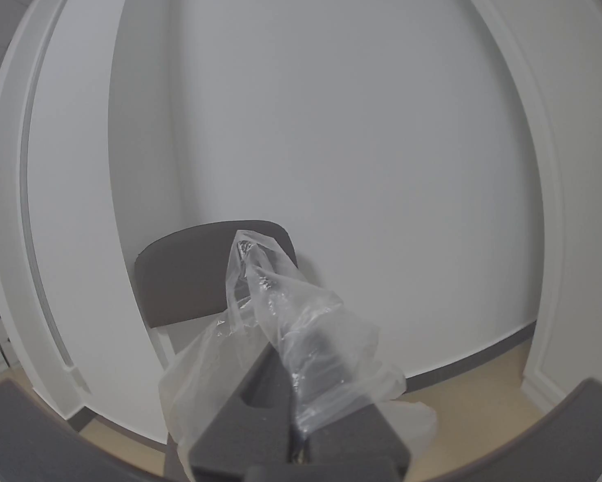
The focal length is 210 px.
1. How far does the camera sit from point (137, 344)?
About 42.8 centimeters
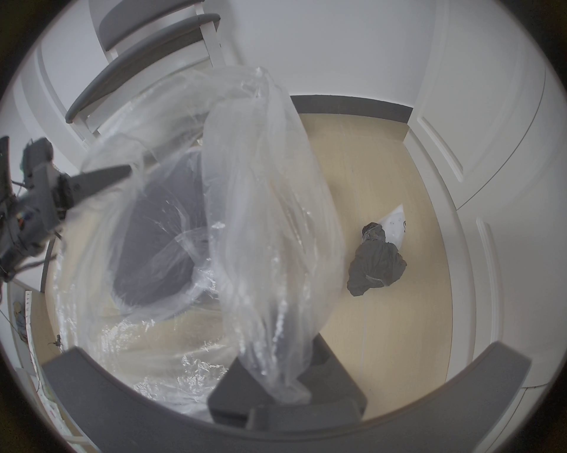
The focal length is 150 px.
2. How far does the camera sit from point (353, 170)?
About 44.8 centimeters
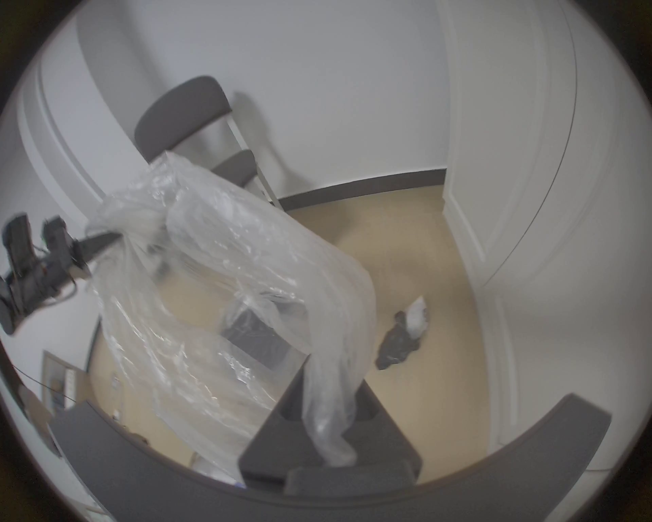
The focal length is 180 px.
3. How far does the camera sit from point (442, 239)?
About 60.0 centimeters
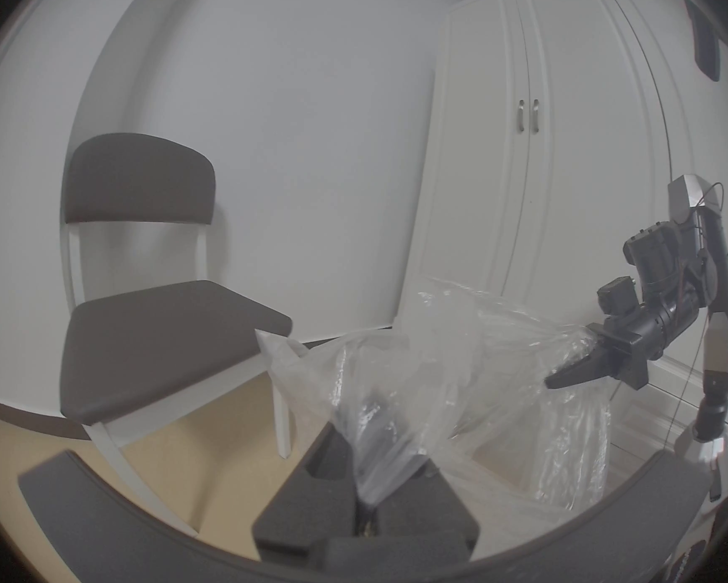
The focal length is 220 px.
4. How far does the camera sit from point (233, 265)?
About 68.6 centimeters
